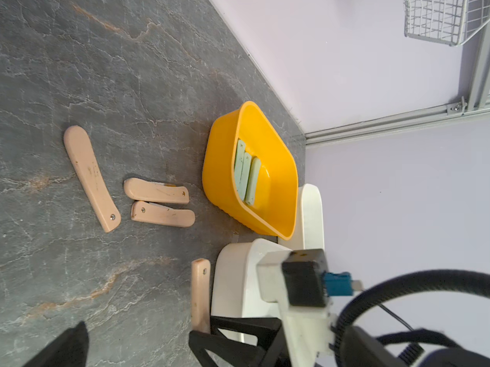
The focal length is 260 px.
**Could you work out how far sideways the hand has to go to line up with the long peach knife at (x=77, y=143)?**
11.9 centimeters to the left or so.

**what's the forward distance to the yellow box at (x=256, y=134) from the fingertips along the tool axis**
40.9 centimeters from the fingertips.

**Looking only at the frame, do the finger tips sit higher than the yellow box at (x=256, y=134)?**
No.

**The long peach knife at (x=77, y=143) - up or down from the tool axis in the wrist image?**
Shift up.

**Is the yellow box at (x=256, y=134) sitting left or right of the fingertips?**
Right, as far as I can tell.

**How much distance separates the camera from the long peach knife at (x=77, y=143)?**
24.2 centimeters or so.

